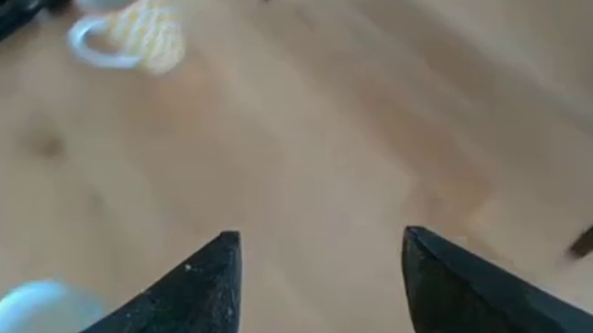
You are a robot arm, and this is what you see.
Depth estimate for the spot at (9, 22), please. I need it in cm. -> 57.6
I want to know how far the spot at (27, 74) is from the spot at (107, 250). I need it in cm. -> 26.4
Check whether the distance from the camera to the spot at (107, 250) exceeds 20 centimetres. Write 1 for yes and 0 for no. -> 1
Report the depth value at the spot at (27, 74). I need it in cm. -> 55.5
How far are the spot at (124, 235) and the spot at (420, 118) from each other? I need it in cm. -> 30.0
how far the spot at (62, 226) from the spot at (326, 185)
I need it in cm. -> 26.4
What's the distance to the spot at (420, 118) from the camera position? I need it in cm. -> 44.6
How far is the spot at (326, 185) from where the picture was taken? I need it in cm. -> 43.3
